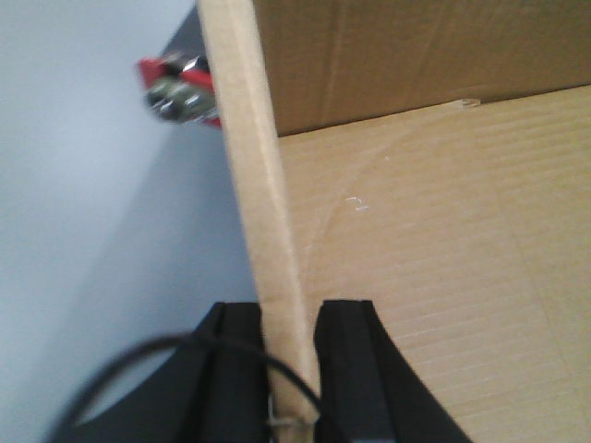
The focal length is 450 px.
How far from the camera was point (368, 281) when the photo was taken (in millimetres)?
289

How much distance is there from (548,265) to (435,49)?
15.7 cm

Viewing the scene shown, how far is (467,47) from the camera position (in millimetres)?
275

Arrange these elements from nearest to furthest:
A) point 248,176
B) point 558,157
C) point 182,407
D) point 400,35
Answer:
point 182,407 → point 248,176 → point 400,35 → point 558,157

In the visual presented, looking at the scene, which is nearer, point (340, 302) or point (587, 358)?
point (340, 302)

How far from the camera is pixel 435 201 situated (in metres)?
0.311

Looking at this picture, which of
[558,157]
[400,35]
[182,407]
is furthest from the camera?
[558,157]

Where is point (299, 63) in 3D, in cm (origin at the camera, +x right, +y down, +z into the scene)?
(0.8, -7.7, 25.5)

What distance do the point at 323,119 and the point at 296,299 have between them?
0.756 feet

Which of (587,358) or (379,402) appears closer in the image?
(379,402)

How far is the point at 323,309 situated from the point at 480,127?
273 mm

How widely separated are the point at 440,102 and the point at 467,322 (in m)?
0.154

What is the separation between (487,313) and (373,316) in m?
0.216

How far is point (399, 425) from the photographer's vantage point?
2.78 inches

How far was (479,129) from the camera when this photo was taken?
33.2 centimetres

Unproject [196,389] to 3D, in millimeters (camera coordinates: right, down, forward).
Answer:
(-15, 32, 79)

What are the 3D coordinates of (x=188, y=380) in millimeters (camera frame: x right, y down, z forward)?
(-17, 32, 81)

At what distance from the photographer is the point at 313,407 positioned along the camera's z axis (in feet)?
0.276

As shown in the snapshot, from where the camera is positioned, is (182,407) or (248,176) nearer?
(182,407)

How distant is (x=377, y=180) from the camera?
0.315m

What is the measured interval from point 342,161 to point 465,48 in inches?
4.04

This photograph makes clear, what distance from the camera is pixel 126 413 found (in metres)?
0.073

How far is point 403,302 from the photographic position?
28.5 cm
